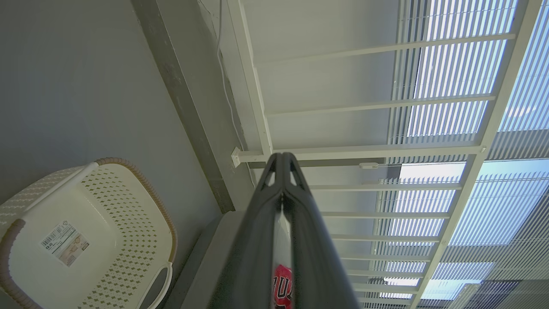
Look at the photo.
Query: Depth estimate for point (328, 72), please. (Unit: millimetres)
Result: The camera is 940 millimetres from point (328, 72).
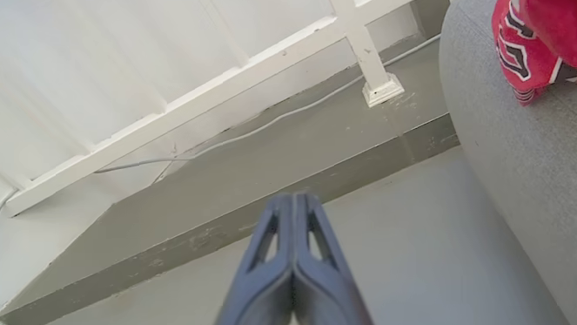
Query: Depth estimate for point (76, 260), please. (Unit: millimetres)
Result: The camera is 984 millimetres from point (76, 260).
